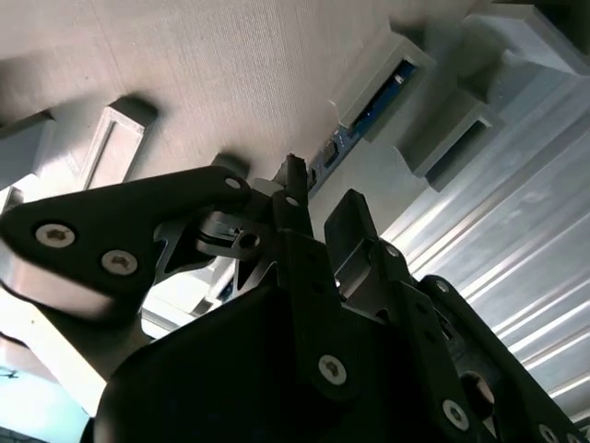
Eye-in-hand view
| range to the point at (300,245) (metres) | 0.097 |
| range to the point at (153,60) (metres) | 0.146 |
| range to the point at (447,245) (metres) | 0.195 |
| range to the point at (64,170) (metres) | 0.175 |
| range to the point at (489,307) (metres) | 0.218 |
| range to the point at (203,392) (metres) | 0.060 |
